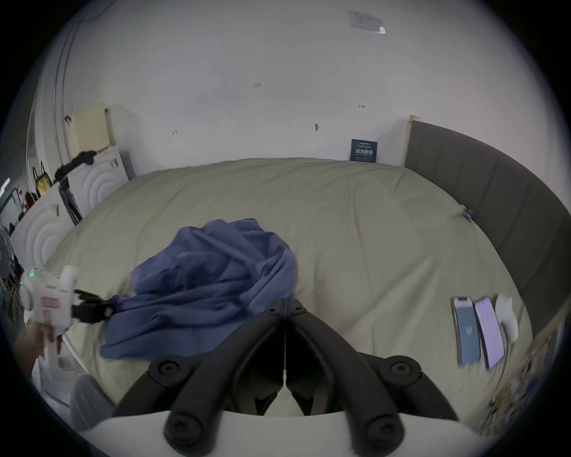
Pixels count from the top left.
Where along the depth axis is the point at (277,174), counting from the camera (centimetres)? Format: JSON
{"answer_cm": 69.0}
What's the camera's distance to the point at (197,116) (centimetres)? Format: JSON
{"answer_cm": 86.2}
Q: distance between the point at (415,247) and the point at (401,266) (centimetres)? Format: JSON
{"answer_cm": 8.2}
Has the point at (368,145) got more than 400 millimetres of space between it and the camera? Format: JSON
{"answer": true}
